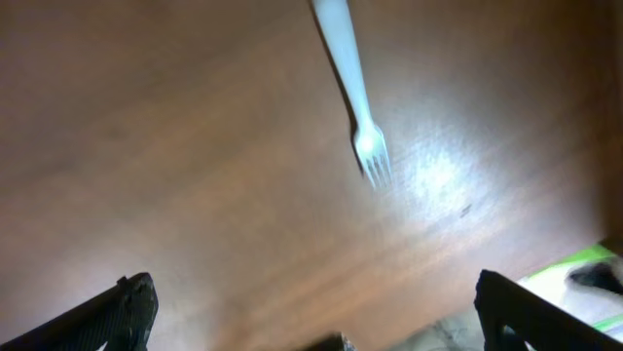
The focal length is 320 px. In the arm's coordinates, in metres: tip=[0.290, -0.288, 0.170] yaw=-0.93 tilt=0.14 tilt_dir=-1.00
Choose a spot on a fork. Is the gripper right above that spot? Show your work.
Fork: at (368, 140)
Spot straight below the gripper: (280, 124)
Error right in the image ≈ 0.071 m
Error up in the image ≈ -0.013 m
Image right, in the arm's axes = (cos(yaw), sin(yaw)) = (cos(-0.93), sin(-0.93)) = (0.598, -0.802)
Image up, in the arm's axes = (-sin(yaw), cos(yaw)) = (0.802, 0.598)
Move = error right × image right + error up × image up = 0.071 × (0.598, -0.802) + (-0.013) × (0.802, 0.598) = (0.032, -0.065) m
Goal = tip + move = (0.290, -0.288) + (0.032, -0.065) = (0.322, -0.353) m
Distance to move = √(0.032² + (-0.065)²) = 0.072 m
Lined up (within 0.02 m)? 0.072 ≥ 0.02, so no
